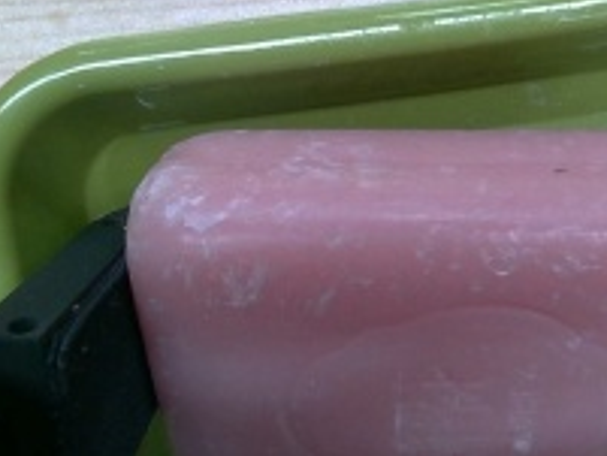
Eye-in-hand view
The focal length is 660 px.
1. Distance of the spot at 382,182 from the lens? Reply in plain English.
The spot at 382,182 lies at roughly 0.072 m from the camera.
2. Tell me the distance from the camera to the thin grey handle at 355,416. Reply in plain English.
This image doesn't seem to have a thin grey handle in it.
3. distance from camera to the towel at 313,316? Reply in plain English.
I don't see any towel in this image.
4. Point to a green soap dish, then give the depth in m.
421,31, 0.085 m
